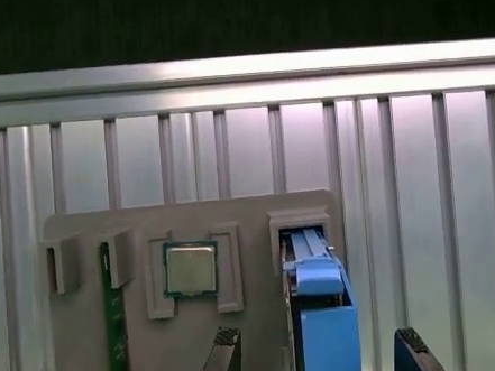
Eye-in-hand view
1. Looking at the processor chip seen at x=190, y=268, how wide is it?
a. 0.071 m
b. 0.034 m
b. 0.034 m
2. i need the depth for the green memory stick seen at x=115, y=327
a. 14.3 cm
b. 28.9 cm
b. 28.9 cm
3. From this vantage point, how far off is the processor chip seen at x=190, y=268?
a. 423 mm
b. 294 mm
b. 294 mm
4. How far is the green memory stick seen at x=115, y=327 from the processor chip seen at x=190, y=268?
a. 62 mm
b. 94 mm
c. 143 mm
a. 62 mm
